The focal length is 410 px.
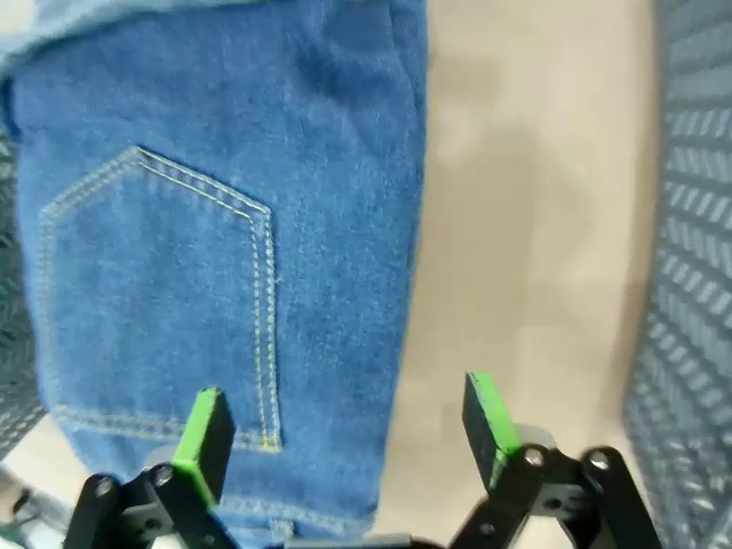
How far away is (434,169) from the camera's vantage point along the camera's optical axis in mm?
191

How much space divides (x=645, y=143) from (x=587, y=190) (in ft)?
0.138

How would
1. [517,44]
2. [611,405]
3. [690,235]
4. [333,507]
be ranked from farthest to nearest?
[611,405], [333,507], [517,44], [690,235]

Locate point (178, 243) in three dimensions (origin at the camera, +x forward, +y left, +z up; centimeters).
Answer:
(16.8, 8.1, 1.8)

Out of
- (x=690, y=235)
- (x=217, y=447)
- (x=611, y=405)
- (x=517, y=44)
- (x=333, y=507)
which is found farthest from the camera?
(x=611, y=405)

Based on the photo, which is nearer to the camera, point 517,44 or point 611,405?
point 517,44

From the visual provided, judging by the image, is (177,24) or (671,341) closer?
(177,24)

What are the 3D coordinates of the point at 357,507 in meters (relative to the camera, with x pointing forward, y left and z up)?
(0.186, 0.004, -0.110)

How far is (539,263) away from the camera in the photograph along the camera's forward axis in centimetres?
19.6

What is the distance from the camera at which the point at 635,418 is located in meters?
0.189

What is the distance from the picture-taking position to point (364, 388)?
0.170 meters

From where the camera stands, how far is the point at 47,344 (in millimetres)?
172

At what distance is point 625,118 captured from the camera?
6.46 inches

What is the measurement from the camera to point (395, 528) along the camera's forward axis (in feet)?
0.914

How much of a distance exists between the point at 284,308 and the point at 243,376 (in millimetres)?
38

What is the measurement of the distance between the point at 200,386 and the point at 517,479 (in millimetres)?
143

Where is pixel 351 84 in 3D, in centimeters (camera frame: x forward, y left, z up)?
(12.9, 0.5, 6.8)

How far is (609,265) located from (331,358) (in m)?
0.146

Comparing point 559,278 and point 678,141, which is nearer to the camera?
point 678,141

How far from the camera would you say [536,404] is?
0.728ft

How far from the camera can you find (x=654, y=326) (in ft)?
0.578

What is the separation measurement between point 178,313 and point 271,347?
4.5 cm

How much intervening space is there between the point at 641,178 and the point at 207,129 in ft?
0.662
